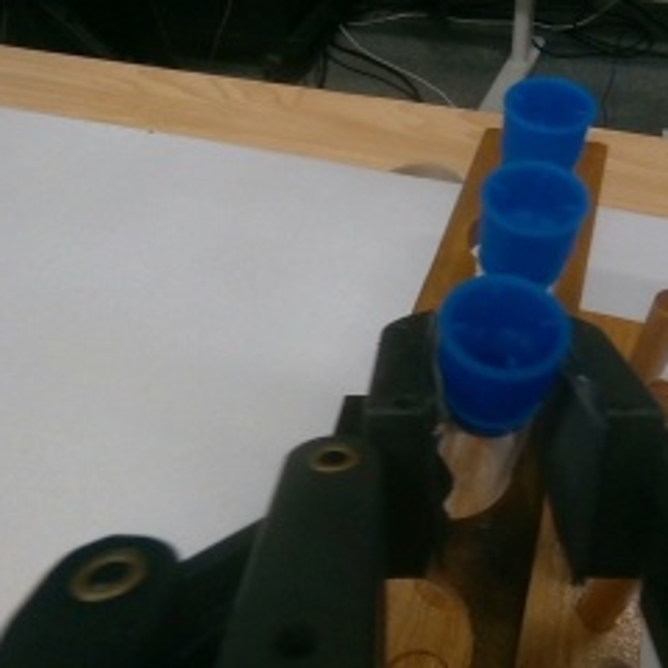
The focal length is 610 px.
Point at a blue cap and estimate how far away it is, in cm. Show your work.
Position in the image: (505, 327)
Edges: (438, 356), (563, 356)
Span in pixels = 563 - 438 = 125 px
True span ≈ 1.5 cm
Depth = focal length × true span / span in pixels = 610 × 1.5 / 125 = 7.3 cm
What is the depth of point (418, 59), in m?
1.670
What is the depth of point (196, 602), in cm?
6.1
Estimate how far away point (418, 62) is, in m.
1.656
